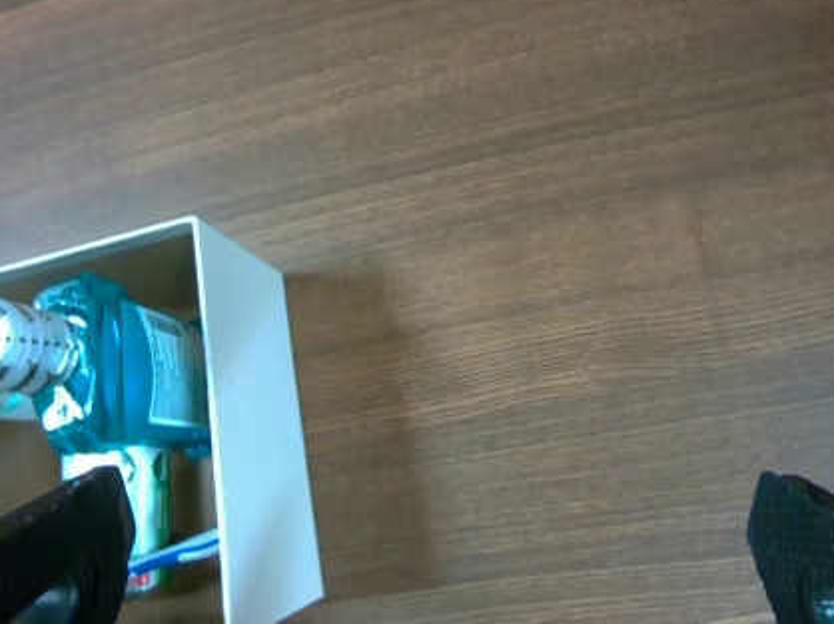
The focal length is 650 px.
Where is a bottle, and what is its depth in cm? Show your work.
Location: (84, 351)
Endpoints: (72, 453), (75, 278)
Size in the image = √((75 - 72)² + (453 - 278)²) = 175 px
Actual size ≈ 7.1 cm
Depth = focal length × actual size / size in the image = 650 × 7.1 / 175 = 26.4 cm
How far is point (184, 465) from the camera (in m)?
0.377
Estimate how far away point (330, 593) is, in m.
0.343
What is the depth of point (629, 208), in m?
0.380
